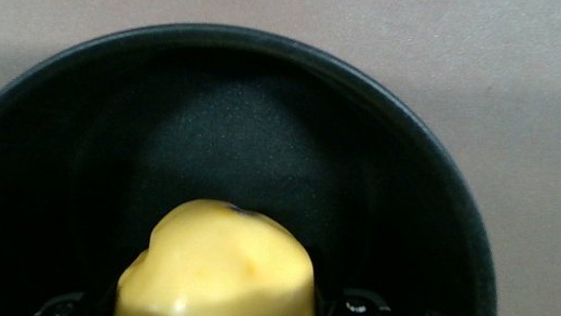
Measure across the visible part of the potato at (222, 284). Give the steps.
Actual size ≈ 6.2 cm
Edges: (118, 284), (314, 284)
Apparent size = 314 − 118 = 196 px
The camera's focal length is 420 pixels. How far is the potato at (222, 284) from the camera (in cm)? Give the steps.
Distance from the camera = focal length × actual size / apparent size = 420 × 6.2 / 196 = 13.3 cm
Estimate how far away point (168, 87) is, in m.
0.19
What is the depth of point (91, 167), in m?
0.19
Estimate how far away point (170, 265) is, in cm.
12.7
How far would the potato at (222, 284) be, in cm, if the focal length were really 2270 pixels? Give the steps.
Distance from the camera = focal length × actual size / apparent size = 2270 × 6.2 / 196 = 71.8 cm
